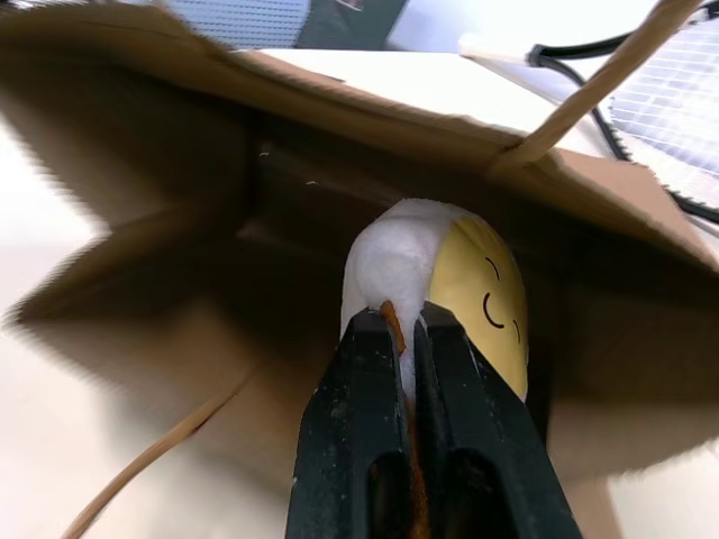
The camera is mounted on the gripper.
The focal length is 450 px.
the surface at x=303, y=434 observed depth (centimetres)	6.2
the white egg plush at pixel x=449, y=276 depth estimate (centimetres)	10.3
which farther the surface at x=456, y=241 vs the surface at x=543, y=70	surface at x=543, y=70
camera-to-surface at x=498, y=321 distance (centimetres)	11.5
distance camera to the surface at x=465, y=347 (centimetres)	7.2
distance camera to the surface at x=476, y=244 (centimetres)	11.7
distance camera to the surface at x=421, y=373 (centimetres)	7.3
